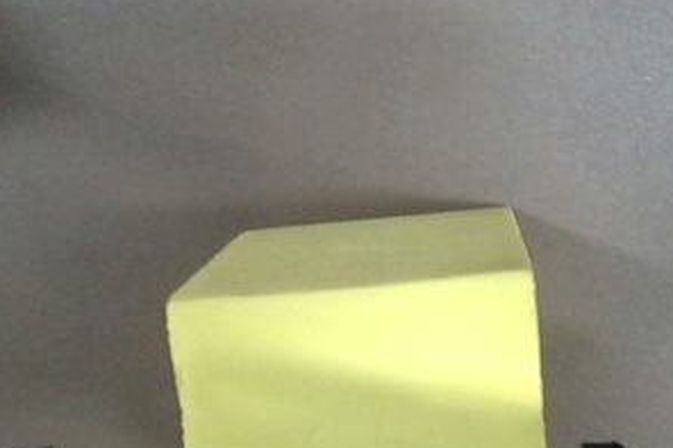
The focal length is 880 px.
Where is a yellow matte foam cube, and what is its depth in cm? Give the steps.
Position in the image: (358, 360)
Edges: (186, 432), (542, 404)
Size in the image = sqrt((542 - 186)^2 + (432 - 404)^2) = 357 px
Real size: about 6.0 cm
Depth = focal length * real size / size in the image = 880 * 6.0 / 357 = 14.8 cm
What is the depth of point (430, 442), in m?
0.145
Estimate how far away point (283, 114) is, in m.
0.204
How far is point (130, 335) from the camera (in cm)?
21.0
